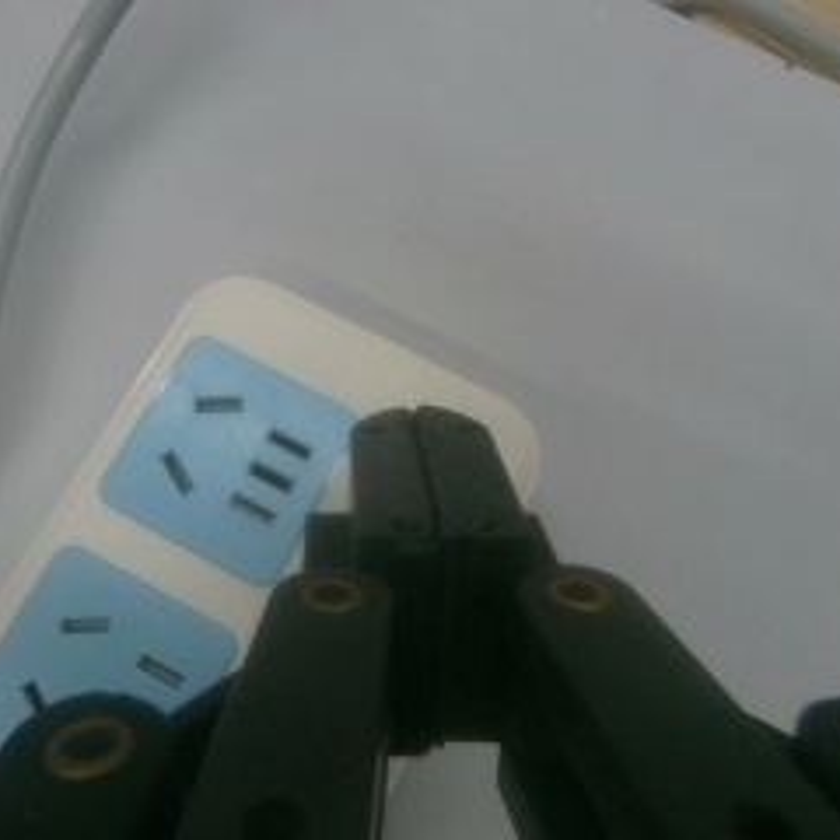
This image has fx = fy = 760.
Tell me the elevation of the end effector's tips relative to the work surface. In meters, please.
0.050 m
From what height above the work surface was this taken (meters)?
0.160 m
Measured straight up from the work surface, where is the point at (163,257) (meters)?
0.000 m
